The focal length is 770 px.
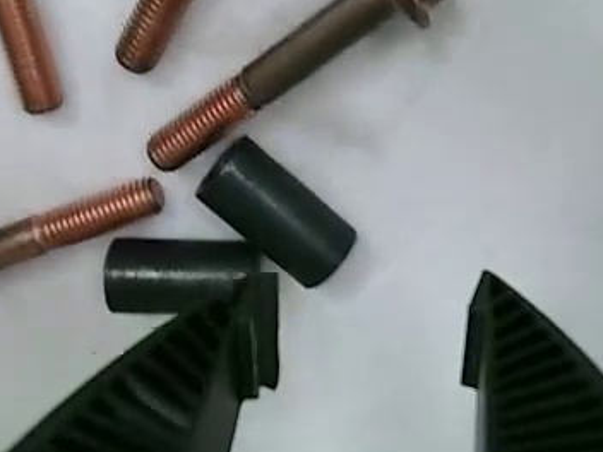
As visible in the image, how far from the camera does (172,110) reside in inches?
7.30

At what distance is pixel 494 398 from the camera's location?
0.10 metres

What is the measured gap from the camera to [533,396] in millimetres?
100

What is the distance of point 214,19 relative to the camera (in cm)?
17.5

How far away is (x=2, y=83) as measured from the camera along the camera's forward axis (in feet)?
0.61

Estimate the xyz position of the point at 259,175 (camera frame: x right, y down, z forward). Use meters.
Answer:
(-0.009, -0.011, 0.174)

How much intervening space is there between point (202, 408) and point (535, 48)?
0.11 m

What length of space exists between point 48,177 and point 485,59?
11.1cm

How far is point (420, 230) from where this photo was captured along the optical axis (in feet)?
0.63

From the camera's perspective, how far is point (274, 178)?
0.17 meters

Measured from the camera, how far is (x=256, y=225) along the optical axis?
178mm

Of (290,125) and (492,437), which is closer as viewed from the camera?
(492,437)

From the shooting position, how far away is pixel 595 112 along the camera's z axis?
0.576 ft

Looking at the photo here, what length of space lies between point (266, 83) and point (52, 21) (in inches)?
2.10

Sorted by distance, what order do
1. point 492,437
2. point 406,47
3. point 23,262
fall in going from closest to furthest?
point 492,437
point 406,47
point 23,262

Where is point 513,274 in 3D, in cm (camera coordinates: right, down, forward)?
(5.3, 1.2, 19.5)

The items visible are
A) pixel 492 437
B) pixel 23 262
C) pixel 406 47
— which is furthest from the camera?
pixel 23 262

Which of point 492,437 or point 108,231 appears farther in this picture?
point 108,231

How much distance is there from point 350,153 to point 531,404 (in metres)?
0.10

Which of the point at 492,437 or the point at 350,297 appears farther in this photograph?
the point at 350,297

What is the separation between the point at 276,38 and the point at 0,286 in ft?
0.34

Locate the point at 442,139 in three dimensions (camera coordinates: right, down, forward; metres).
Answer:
(0.034, -0.021, 0.182)
